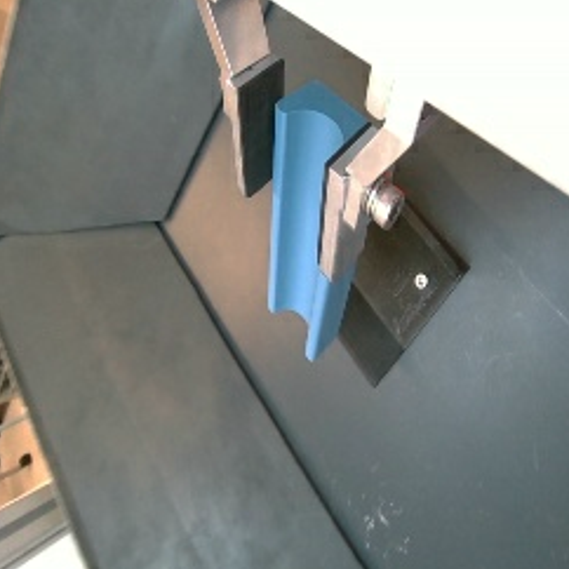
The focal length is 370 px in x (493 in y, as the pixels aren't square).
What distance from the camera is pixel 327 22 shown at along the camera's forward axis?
3.08 inches

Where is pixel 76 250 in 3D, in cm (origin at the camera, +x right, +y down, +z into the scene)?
(-26.6, -3.3, 46.3)

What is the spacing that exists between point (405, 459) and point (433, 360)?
0.251 feet

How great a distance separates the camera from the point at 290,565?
0.356 meters

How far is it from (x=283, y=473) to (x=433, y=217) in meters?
0.243

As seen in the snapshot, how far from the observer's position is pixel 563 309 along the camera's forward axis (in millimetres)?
279

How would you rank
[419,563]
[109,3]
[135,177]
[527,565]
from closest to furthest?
[527,565], [419,563], [109,3], [135,177]

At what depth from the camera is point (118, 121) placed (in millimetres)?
422

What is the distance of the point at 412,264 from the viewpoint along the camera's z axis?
0.325 m

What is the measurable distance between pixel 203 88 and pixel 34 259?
26.8cm

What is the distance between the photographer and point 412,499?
1.123ft

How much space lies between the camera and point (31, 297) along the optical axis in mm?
435

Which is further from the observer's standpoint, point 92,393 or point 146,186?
point 146,186

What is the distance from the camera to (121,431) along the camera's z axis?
389mm

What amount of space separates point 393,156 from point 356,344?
243 mm

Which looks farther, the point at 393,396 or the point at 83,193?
the point at 83,193

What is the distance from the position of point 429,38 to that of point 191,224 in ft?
1.385

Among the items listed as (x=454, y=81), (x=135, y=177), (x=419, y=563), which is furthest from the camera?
(x=135, y=177)

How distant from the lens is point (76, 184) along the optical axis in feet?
1.478

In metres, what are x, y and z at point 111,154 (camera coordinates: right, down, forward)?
(-0.208, -0.118, 0.437)

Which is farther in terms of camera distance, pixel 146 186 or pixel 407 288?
pixel 146 186

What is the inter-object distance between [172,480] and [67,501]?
4.19 inches

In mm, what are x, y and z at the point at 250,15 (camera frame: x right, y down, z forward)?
(-11, -67, 120)
